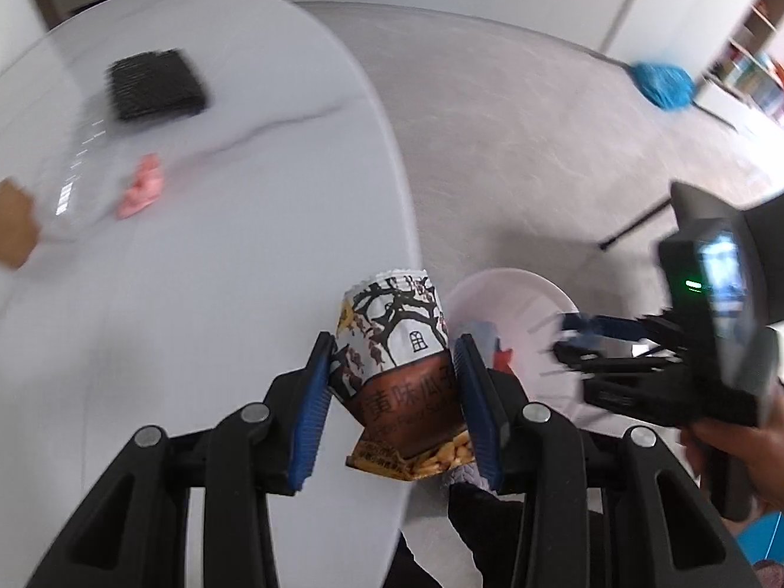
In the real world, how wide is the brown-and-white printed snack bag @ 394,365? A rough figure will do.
4 cm
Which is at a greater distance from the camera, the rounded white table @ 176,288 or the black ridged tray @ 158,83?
the black ridged tray
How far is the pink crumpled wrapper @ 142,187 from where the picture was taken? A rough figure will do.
24 cm
